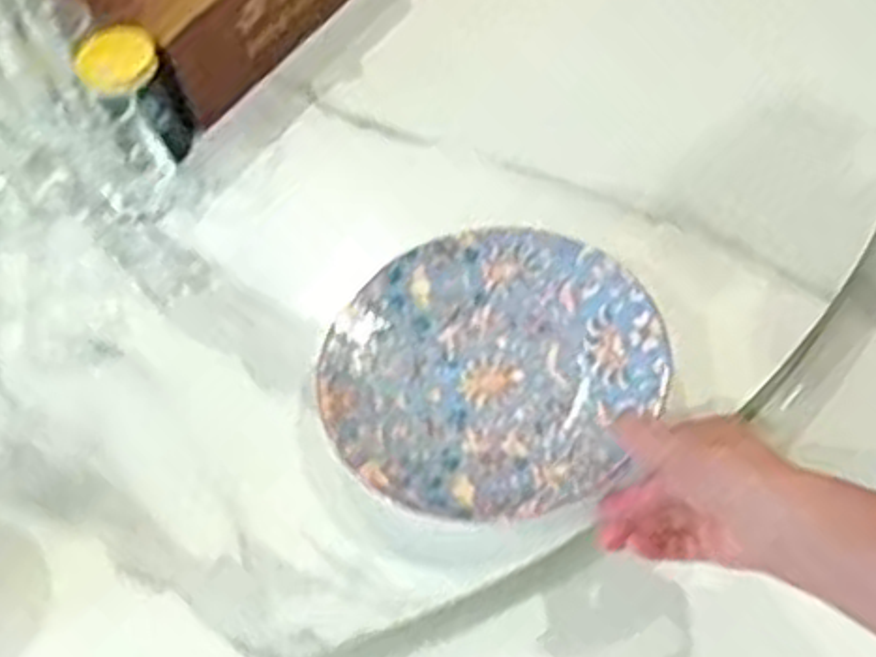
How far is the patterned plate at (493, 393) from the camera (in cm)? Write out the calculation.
Opposite edges: (314, 375), (673, 375)
Actual size ~ 21.7 cm
Apparent size = 673 - 314 = 359 px
Focal length ~ 1160 px
Depth = focal length * actual size / apparent size = 1160 * 21.7 / 359 = 70.1 cm
